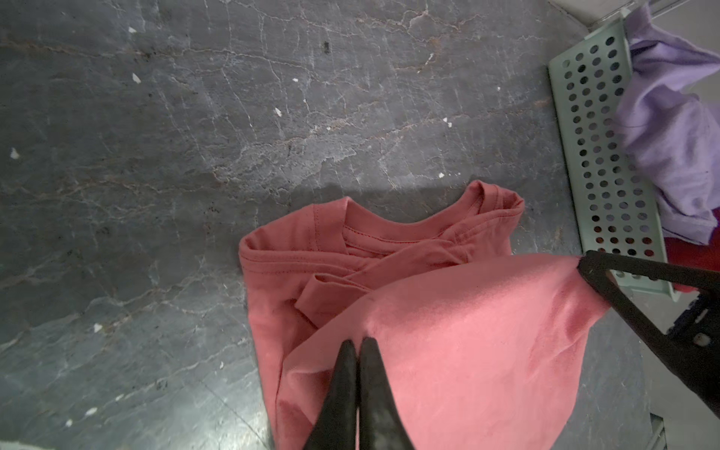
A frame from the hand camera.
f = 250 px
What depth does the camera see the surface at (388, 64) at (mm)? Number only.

219

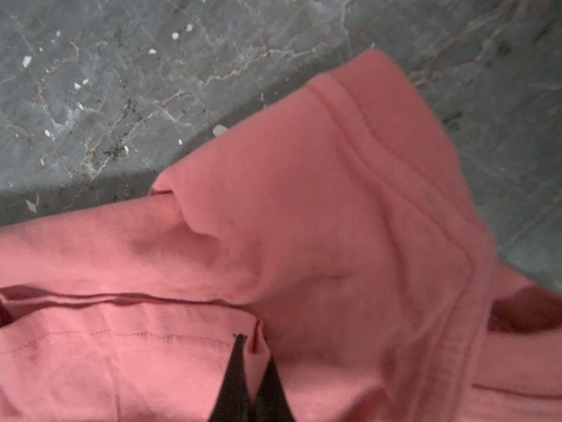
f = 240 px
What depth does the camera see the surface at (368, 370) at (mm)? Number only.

97

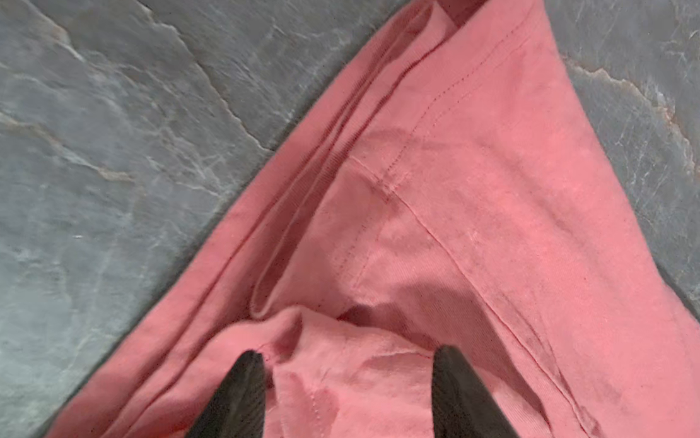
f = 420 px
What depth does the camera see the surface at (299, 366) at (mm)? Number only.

149

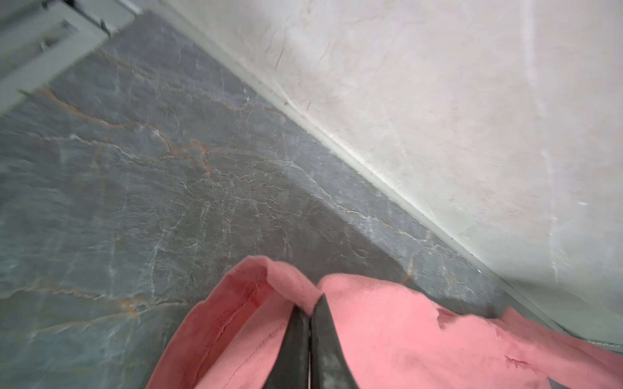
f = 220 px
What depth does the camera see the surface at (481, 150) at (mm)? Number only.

219

